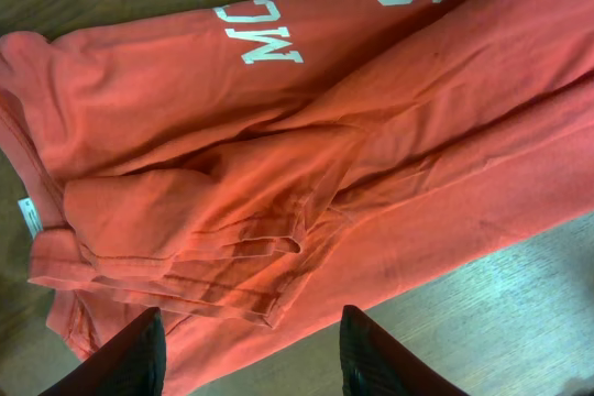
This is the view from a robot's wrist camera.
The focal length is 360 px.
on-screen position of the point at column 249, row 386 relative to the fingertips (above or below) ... below
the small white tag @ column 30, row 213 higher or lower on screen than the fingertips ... higher
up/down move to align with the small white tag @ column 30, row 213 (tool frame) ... 0.052 m down
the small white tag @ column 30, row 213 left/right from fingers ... 0.164 m to the left
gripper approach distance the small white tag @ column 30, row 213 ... 0.156 m
